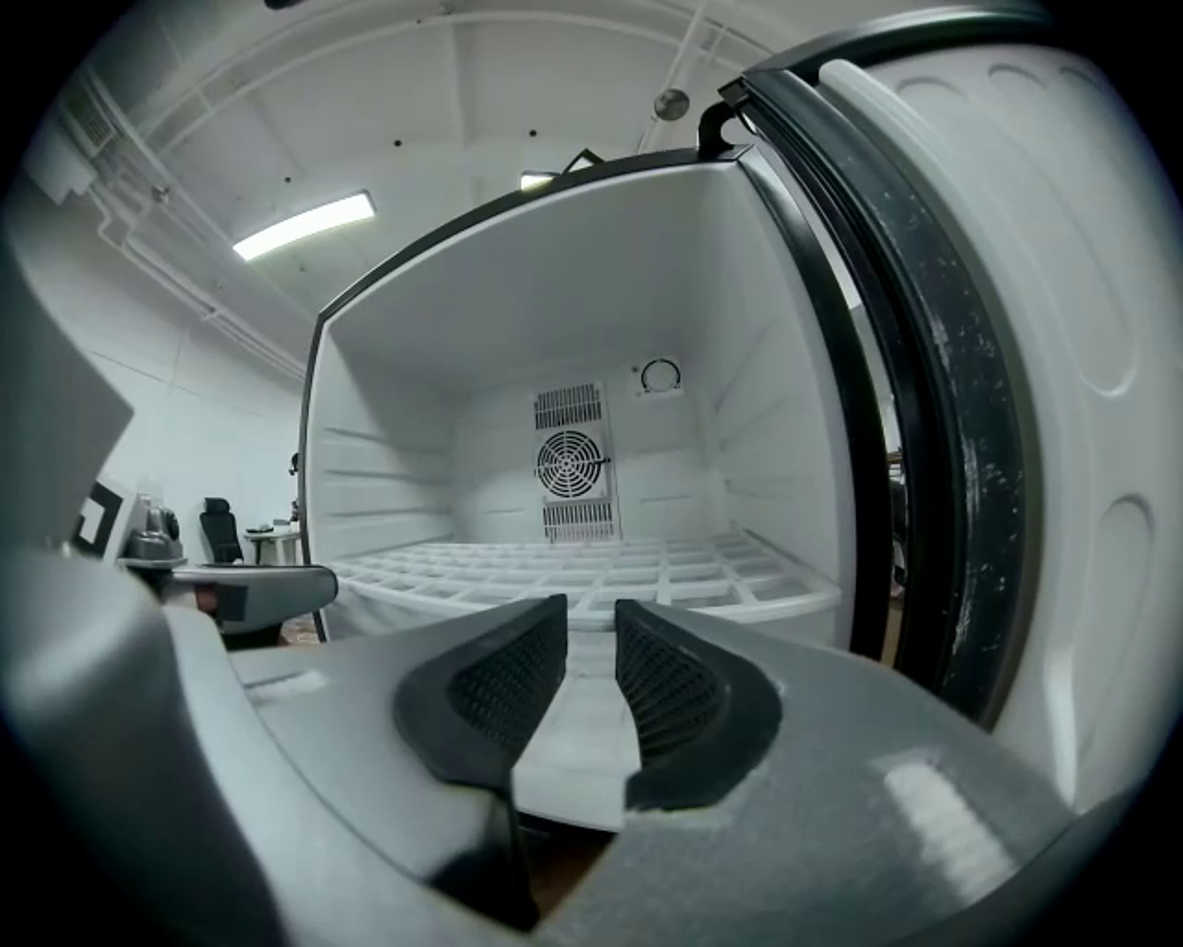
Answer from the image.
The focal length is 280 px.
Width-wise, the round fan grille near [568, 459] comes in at 3.0 inches.
